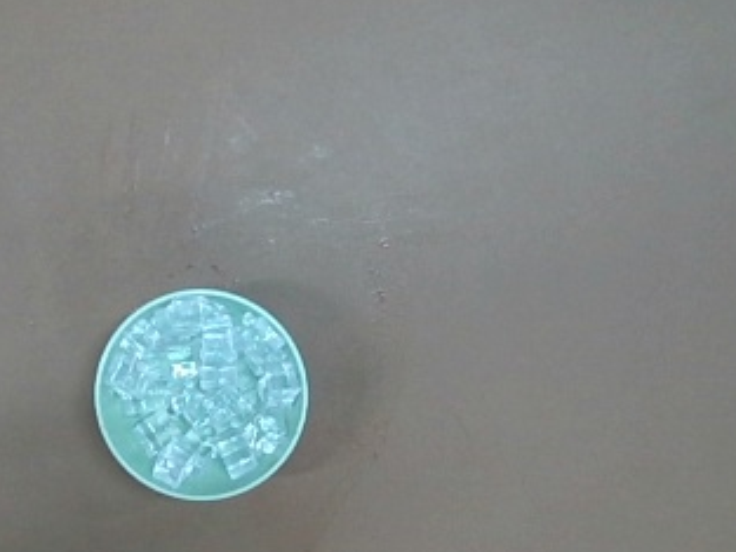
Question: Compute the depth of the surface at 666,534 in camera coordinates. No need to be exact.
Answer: 652 mm

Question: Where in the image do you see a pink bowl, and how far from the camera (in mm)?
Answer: Not in view

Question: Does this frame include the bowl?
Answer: Yes

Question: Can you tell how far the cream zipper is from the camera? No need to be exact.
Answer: Not in the image

